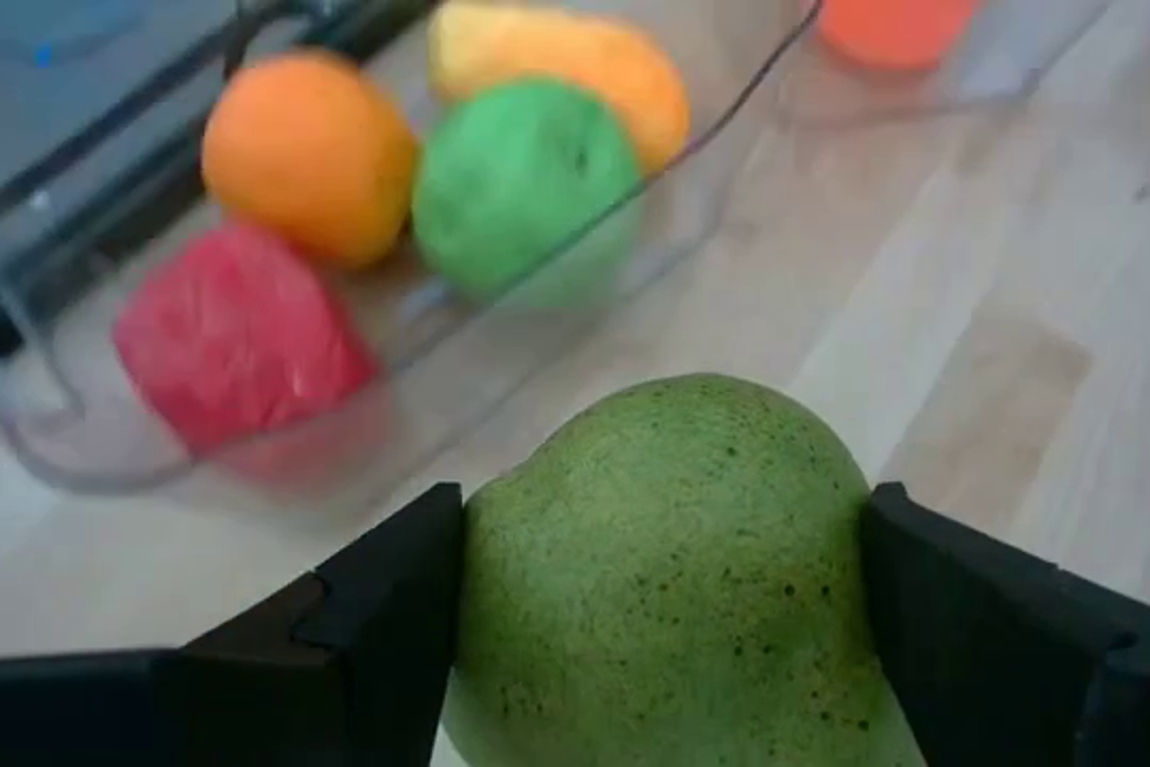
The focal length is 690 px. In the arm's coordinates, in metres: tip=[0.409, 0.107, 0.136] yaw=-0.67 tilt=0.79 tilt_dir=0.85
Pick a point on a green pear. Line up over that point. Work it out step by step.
Green pear: at (665, 635)
Where the gripper would land: (665, 509)
Offset right in the picture: about -0.003 m
Offset up in the picture: about -0.020 m
Picture right, in the arm's axes = (cos(yaw), sin(yaw)) = (cos(-0.67), sin(-0.67)) = (0.784, -0.621)
Picture up, in the arm's axes = (-sin(yaw), cos(yaw)) = (0.621, 0.784)
Move = offset right * picture right + offset up * picture up = -0.003 * (0.784, -0.621) + (-0.020) * (0.621, 0.784) = (-0.015, -0.014) m
New position = tip + move = (0.409, 0.107) + (-0.015, -0.014) = (0.394, 0.093) m
Distance to move = sqrt((-0.015)^2 + (-0.014)^2) = 0.021 m
Lined up already (within 0.02 m)? 0.021 >= 0.02, so no
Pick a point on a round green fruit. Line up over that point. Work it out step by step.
Round green fruit: at (527, 158)
Where the gripper would land: (665, 509)
Offset right in the picture: about -0.031 m
Offset up in the picture: about 0.127 m
Picture right, in the arm's axes = (cos(yaw), sin(yaw)) = (cos(-0.67), sin(-0.67)) = (0.784, -0.621)
Picture up, in the arm's axes = (-sin(yaw), cos(yaw)) = (0.621, 0.784)
Move = offset right * picture right + offset up * picture up = -0.031 * (0.784, -0.621) + 0.127 * (0.621, 0.784) = (0.055, 0.119) m
New position = tip + move = (0.409, 0.107) + (0.055, 0.119) = (0.464, 0.226) m
Distance to move = sqrt(0.055^2 + 0.119^2) = 0.131 m
Lined up already (within 0.02 m)? 0.131 >= 0.02, so no
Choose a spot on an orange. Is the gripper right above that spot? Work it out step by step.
Orange: at (309, 141)
Where the gripper would land: (665, 509)
Offset right in the picture: about -0.107 m
Offset up in the picture: about 0.148 m
Picture right, in the arm's axes = (cos(yaw), sin(yaw)) = (cos(-0.67), sin(-0.67)) = (0.784, -0.621)
Picture up, in the arm's axes = (-sin(yaw), cos(yaw)) = (0.621, 0.784)
Move = offset right * picture right + offset up * picture up = -0.107 * (0.784, -0.621) + 0.148 * (0.621, 0.784) = (0.008, 0.182) m
New position = tip + move = (0.409, 0.107) + (0.008, 0.182) = (0.417, 0.289) m
Distance to move = sqrt(0.008^2 + 0.182^2) = 0.182 m
Lined up (within 0.02 m)? 0.182 >= 0.02, so no
